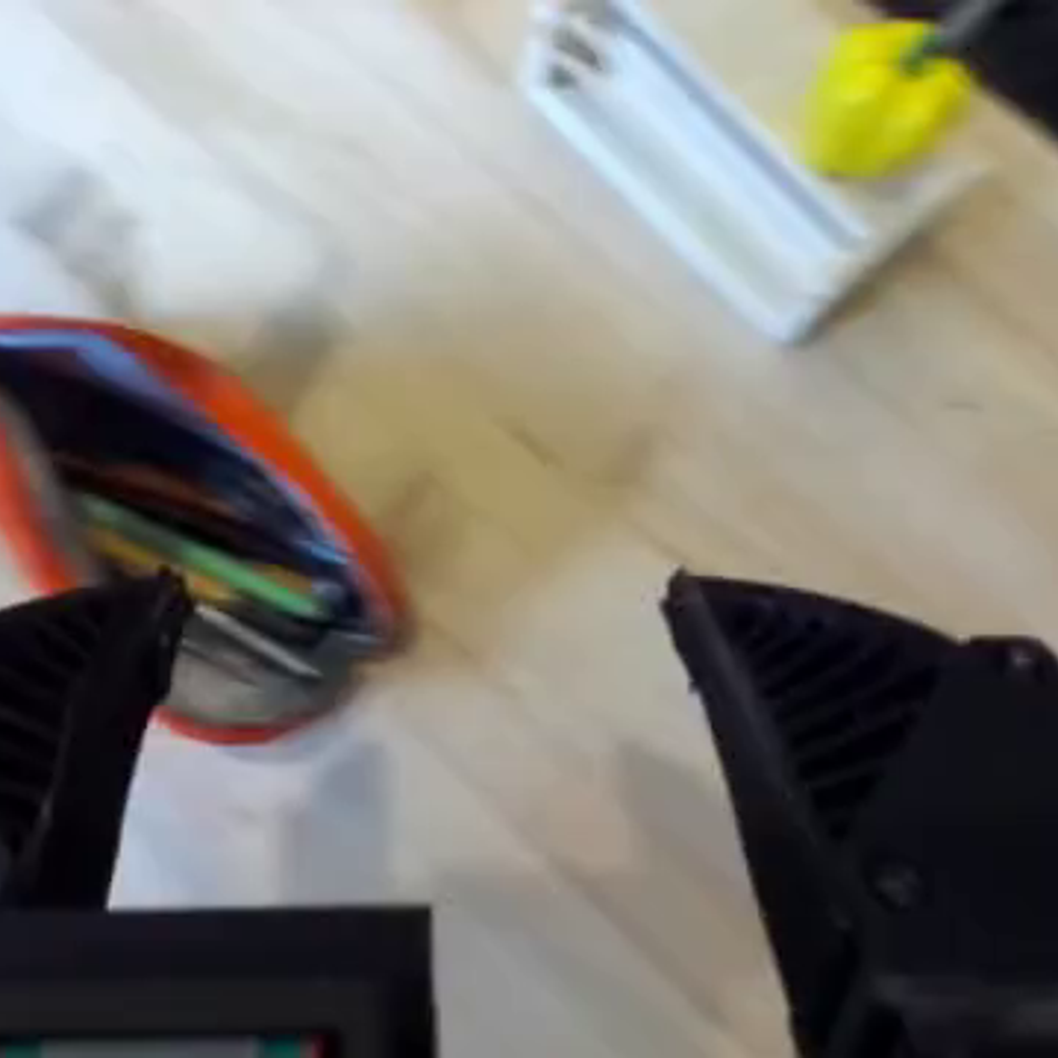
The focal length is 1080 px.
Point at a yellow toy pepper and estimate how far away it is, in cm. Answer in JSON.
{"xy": [891, 89], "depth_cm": 43.9}
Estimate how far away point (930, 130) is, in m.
0.444
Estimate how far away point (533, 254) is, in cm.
53.6
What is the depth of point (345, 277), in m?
0.529
